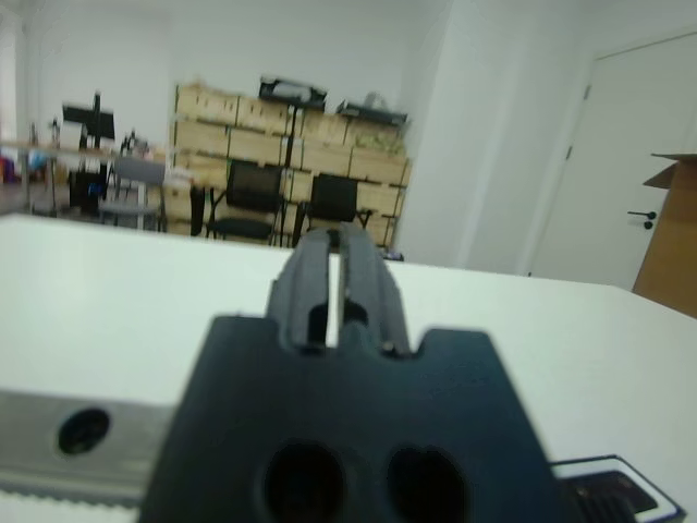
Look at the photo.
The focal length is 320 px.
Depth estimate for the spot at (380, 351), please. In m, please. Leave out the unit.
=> 0.06
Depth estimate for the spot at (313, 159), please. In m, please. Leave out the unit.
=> 3.00
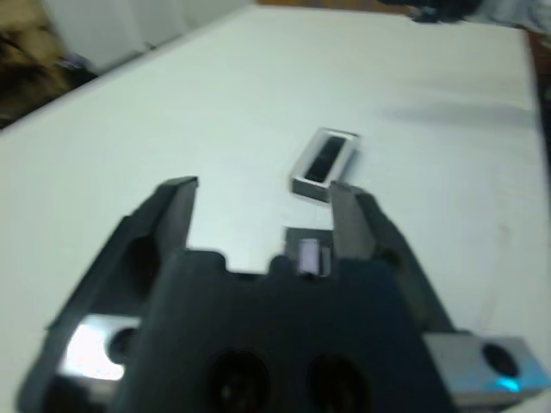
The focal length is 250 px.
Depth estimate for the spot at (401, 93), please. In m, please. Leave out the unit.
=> 0.42
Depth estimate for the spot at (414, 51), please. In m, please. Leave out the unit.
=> 0.53
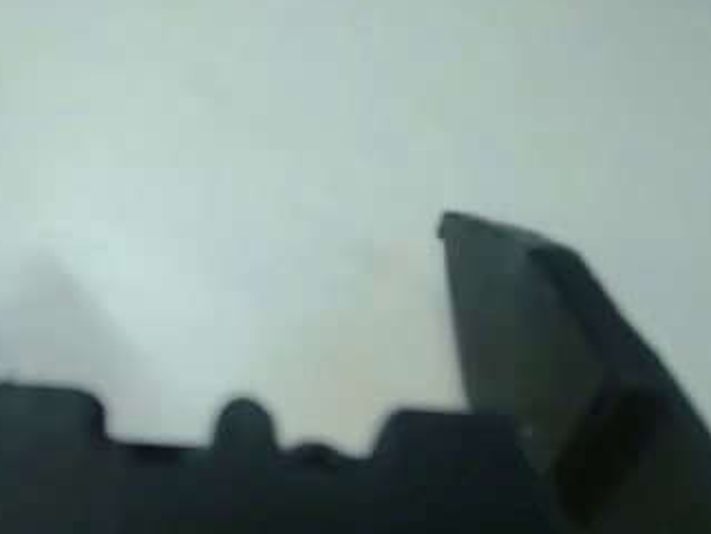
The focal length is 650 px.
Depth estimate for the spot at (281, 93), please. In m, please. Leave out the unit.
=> 0.15
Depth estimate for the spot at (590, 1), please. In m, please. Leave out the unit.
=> 0.18
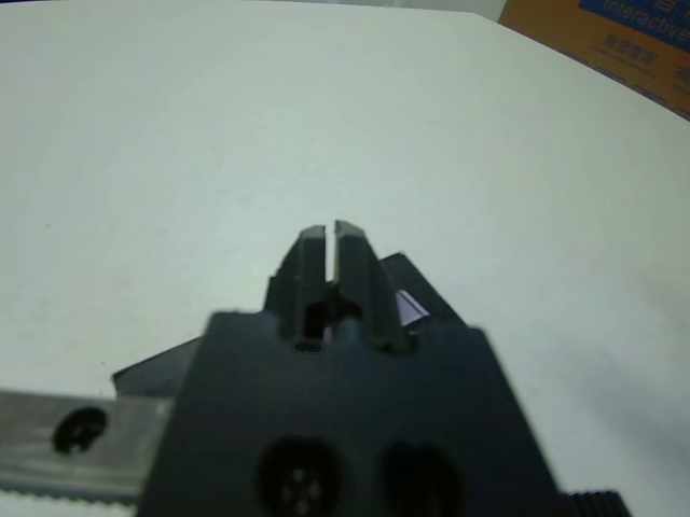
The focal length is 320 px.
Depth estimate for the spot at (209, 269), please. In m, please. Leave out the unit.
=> 0.15
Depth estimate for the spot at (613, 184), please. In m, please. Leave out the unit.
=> 0.26
